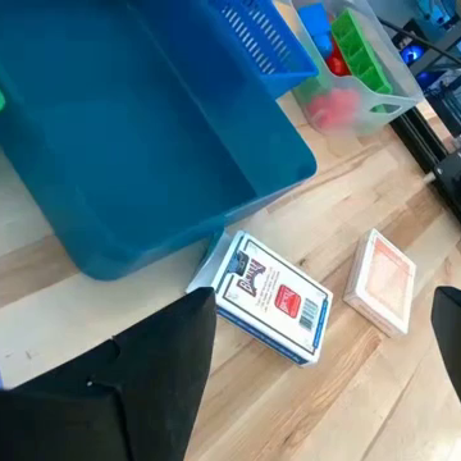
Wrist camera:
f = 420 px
To approach the red-backed card deck from its side facing toward the gripper, should you come in from the left or right, in the camera's view? -> Left.
Which gripper side, left or right, should face the red-backed card deck for a sideways push, as the camera sees it? -> Right.
